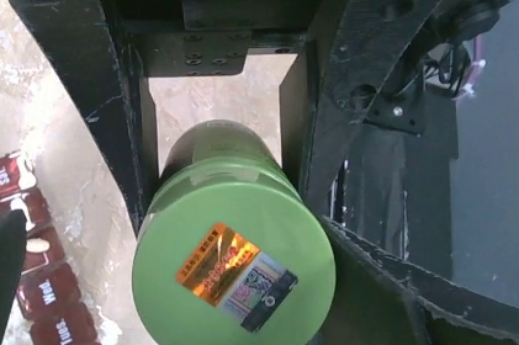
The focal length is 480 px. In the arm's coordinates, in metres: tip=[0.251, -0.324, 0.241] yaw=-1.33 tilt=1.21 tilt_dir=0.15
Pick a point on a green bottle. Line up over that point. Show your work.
Green bottle: pixel (236, 269)
Where the gripper would land: (163, 226)
Gap right in the image ≈ 0.012 m
Gap up in the image ≈ -0.016 m
Image right, in the arm's axes = (cos(yaw), sin(yaw)) = (cos(-1.33), sin(-1.33)) = (0.238, -0.971)
Image up, in the arm's axes = (-sin(yaw), cos(yaw)) = (0.971, 0.238)
Move = gap right × image right + gap up × image up = 0.012 × (0.238, -0.971) + (-0.016) × (0.971, 0.238) = (-0.013, -0.015) m
New position = tip + move = (0.251, -0.324) + (-0.013, -0.015) = (0.238, -0.339) m
Length of the move = √((-0.013)² + (-0.015)²) = 0.01985 m
Already lined up (within 0.02 m)? 0.01985 < 0.02, so yes
